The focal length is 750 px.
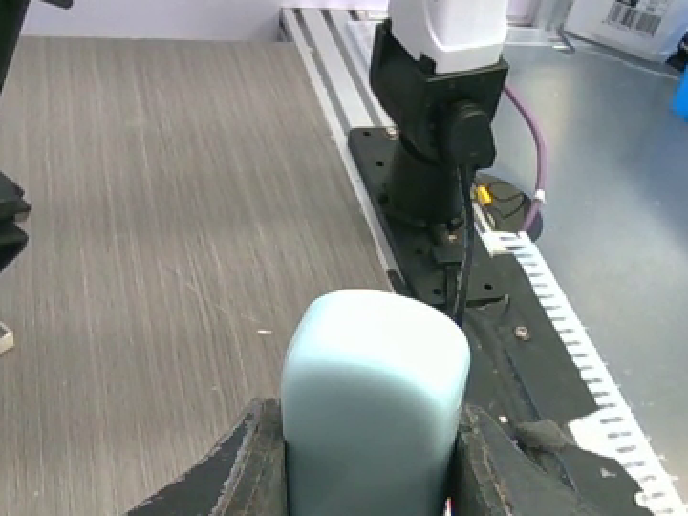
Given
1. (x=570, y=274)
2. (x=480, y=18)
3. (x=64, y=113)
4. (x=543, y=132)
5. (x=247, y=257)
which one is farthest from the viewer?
(x=543, y=132)

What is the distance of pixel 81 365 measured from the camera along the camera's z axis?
0.44 meters

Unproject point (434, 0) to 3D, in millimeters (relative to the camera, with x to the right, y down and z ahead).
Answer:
(52, -144, 435)

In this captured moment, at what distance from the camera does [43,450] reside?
1.318 feet

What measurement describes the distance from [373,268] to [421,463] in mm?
424

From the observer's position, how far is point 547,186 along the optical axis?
2.115 ft

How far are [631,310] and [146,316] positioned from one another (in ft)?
1.14

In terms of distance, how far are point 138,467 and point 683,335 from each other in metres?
0.39

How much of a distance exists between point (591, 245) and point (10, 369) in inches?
16.84

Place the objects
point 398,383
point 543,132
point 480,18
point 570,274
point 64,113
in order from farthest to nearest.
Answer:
point 543,132 → point 64,113 → point 570,274 → point 480,18 → point 398,383

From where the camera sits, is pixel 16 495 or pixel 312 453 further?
pixel 16 495

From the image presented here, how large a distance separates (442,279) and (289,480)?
0.41m

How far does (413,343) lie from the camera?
0.366 feet

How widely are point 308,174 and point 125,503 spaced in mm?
303

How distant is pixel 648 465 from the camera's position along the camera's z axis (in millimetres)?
449

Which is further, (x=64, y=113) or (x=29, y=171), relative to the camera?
(x=64, y=113)

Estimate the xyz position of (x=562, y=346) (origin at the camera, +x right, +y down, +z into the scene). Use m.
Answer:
(0.152, 0.062, 0.510)

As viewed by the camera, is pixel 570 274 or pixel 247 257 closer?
pixel 247 257

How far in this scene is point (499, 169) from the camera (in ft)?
2.15

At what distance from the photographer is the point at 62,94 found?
0.63m

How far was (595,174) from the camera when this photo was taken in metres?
0.67

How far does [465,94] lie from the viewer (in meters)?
0.47

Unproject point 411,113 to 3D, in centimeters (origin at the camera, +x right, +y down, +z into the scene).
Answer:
(4.3, -9.0, 48.3)
